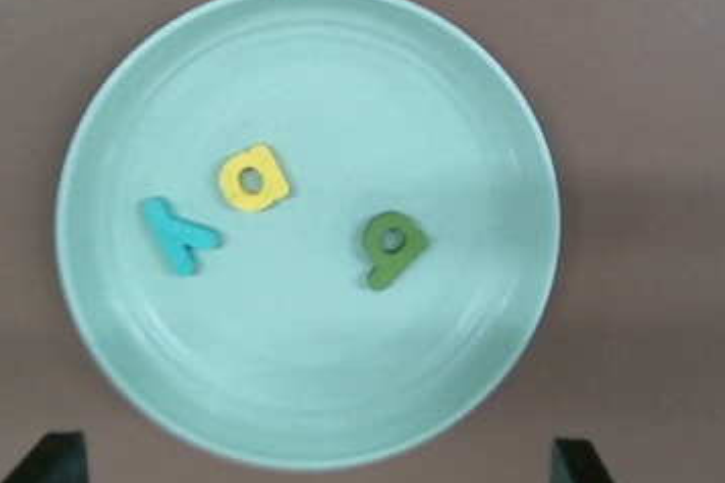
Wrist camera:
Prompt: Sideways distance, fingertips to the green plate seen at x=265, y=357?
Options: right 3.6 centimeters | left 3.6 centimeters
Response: left 3.6 centimeters

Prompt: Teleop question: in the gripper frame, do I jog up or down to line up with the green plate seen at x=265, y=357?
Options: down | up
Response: down

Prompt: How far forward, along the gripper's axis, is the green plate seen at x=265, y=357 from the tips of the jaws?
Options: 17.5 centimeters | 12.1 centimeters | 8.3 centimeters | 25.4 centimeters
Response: 17.5 centimeters

